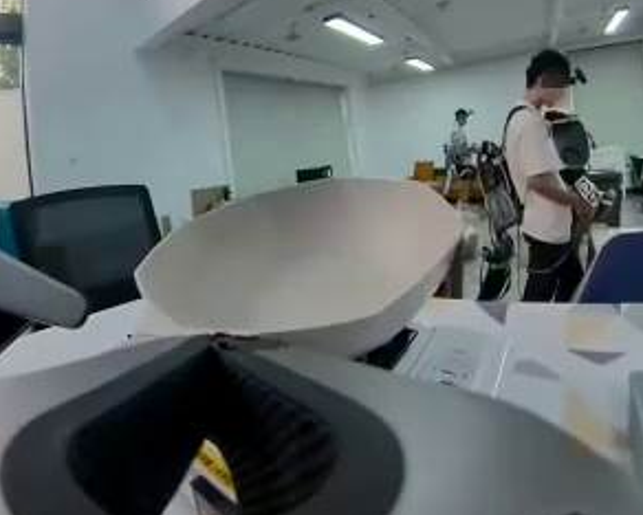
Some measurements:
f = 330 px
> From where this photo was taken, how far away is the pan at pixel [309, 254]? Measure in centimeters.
I'd say 42.1 cm.
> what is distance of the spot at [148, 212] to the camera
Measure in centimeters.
About 105.9 cm.
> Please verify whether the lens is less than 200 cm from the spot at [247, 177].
No
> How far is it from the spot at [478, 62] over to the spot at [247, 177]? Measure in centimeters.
Estimated: 437.0 cm.
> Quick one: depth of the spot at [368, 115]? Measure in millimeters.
Looks like 5992 mm.
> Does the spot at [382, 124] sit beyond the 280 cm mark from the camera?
Yes
